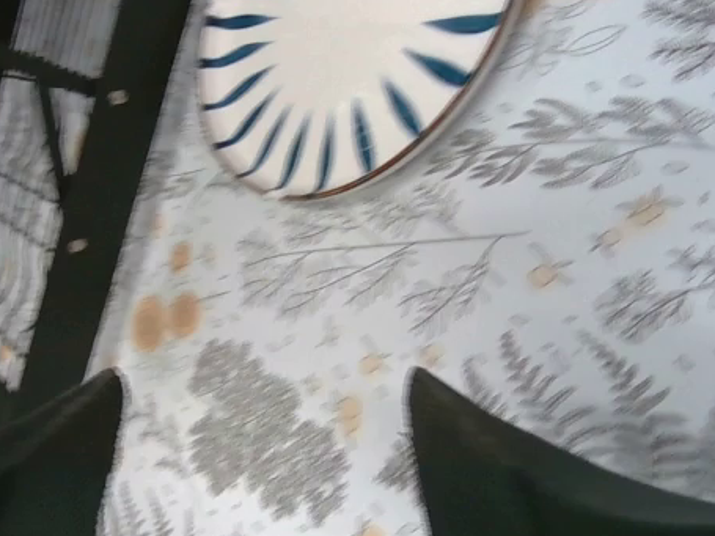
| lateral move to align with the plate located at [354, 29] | right 4.3 centimeters |
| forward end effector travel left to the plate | 22.4 centimeters |
